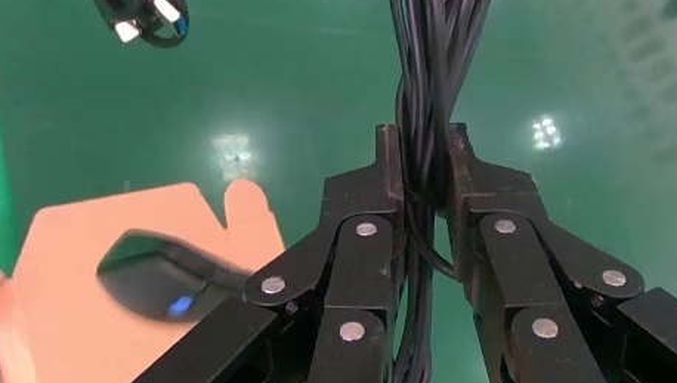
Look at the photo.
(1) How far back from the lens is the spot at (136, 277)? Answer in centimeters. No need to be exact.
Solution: 52 cm
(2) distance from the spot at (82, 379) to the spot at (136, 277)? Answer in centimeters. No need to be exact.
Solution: 8 cm
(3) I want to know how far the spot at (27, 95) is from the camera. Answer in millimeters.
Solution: 595 mm
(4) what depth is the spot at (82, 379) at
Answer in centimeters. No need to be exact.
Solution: 48 cm
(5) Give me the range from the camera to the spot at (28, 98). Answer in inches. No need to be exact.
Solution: 23 in
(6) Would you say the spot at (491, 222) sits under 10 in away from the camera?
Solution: Yes
